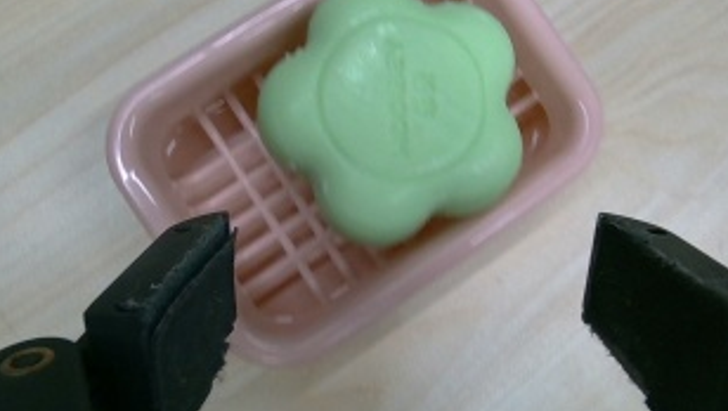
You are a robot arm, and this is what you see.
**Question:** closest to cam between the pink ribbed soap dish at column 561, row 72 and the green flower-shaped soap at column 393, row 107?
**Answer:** the green flower-shaped soap

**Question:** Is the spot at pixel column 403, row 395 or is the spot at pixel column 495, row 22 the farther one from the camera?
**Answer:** the spot at pixel column 403, row 395

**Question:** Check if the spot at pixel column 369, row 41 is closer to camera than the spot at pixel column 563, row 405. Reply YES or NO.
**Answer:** YES

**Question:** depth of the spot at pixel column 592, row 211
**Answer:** about 0.172 metres

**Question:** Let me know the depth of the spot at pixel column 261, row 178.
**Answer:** about 0.149 metres

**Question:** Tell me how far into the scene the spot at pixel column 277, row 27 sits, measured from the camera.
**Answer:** about 0.139 metres

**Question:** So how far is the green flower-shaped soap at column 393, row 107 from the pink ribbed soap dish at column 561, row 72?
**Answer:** about 0.059 metres

